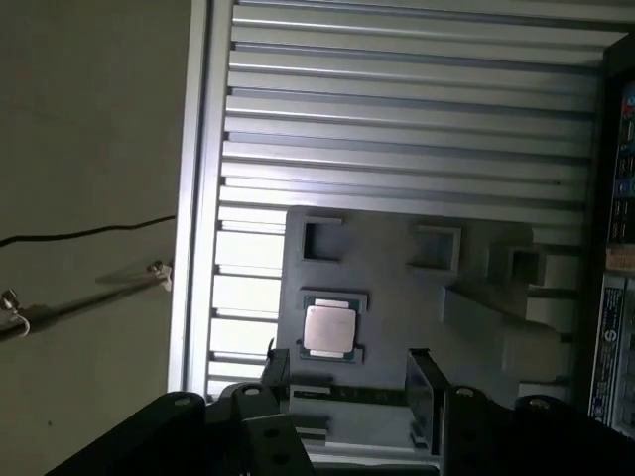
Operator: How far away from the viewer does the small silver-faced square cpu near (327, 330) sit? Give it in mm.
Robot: 331 mm
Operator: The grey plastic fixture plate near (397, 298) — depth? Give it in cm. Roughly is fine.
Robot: 34 cm
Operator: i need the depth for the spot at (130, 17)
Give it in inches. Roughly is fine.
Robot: 45 in
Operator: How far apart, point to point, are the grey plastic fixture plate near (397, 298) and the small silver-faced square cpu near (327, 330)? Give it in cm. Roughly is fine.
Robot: 7 cm
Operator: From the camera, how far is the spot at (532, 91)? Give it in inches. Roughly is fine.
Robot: 13 in
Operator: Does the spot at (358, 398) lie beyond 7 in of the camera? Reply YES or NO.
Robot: YES
